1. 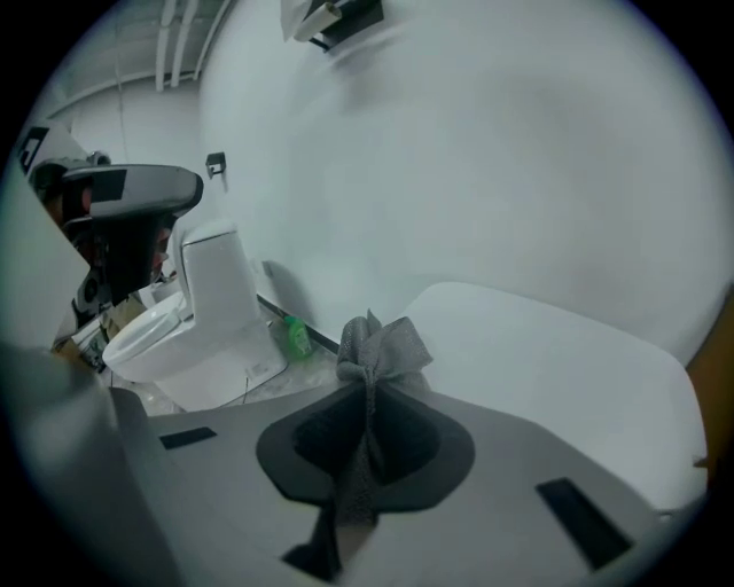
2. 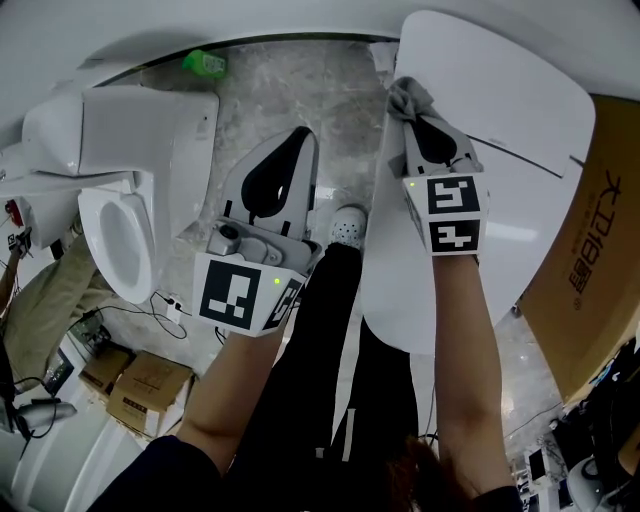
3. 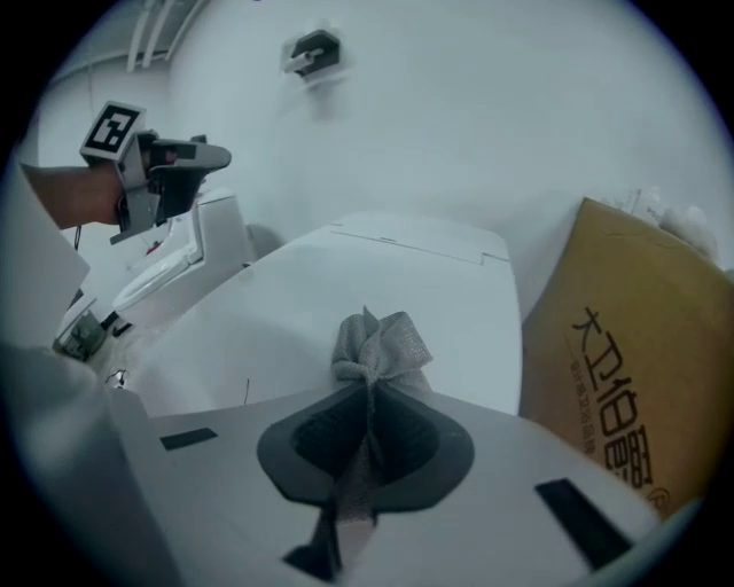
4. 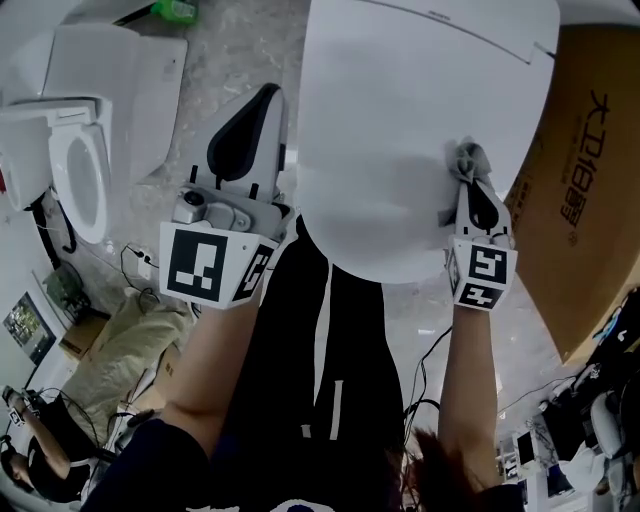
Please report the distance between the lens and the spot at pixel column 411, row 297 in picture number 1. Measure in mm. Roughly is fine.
394 millimetres.
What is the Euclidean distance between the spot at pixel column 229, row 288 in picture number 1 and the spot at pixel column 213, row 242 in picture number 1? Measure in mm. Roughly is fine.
Approximately 158 millimetres.
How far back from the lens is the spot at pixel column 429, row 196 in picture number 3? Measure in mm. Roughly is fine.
It's about 466 millimetres away.
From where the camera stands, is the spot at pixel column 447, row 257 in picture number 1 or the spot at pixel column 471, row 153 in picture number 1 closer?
Looks like the spot at pixel column 471, row 153 in picture number 1.
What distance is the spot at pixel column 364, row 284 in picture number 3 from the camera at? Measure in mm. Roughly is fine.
Its depth is about 220 millimetres.
